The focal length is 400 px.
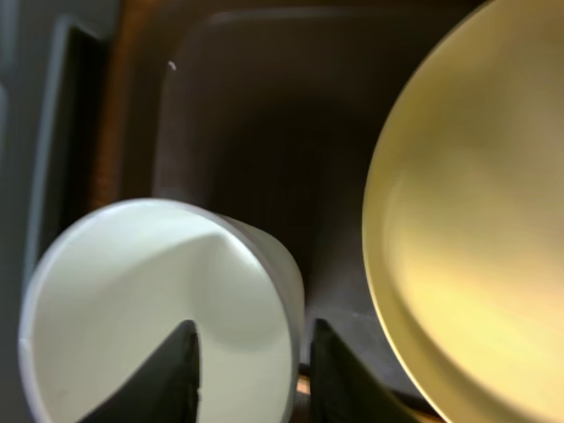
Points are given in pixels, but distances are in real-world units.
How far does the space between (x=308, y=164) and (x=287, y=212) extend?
0.075 feet

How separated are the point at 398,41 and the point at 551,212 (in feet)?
0.29

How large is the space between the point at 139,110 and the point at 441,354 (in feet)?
0.57

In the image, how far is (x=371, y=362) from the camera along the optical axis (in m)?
0.17

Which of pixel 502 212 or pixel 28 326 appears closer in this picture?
pixel 28 326

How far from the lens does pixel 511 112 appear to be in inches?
6.19

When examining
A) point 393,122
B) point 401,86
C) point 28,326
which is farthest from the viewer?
point 401,86

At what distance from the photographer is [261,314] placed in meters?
0.17

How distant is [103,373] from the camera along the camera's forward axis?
12.0 cm

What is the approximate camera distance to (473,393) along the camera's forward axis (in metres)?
0.16

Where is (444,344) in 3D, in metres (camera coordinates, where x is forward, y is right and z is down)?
(0.162, 0.064, 0.053)

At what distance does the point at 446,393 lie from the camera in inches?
6.05

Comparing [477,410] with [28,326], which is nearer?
[28,326]

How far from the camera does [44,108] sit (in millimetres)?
161

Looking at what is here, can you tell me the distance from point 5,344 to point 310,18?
0.19m

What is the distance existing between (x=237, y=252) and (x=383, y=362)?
0.08 m

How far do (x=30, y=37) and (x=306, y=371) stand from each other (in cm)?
18.0

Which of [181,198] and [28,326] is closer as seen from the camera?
[28,326]

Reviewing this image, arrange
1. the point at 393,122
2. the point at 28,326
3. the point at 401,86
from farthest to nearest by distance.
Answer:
the point at 401,86
the point at 393,122
the point at 28,326

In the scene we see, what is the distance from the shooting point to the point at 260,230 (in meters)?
0.18

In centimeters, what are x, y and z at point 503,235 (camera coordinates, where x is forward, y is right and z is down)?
(15.9, 8.5, 0.9)

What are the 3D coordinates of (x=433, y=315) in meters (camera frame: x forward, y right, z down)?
(0.163, 0.060, 0.041)

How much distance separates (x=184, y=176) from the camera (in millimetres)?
186
